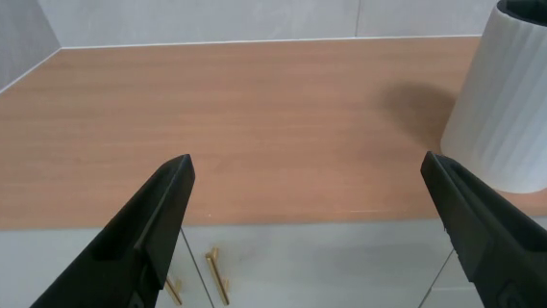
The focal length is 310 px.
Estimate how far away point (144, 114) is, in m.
0.571
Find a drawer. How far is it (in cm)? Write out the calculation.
Location: (329, 279)
Edge pixels: (204, 283), (433, 277)
Apparent size = √((433 − 204)² + (283 − 277)²) = 229 px
Real size ≈ 39.8 cm
Depth = focal length × real size ÷ apparent size = 310 × 39.8 ÷ 229 = 53.9 cm
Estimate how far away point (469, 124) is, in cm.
40.1
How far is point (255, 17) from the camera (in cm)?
80.2
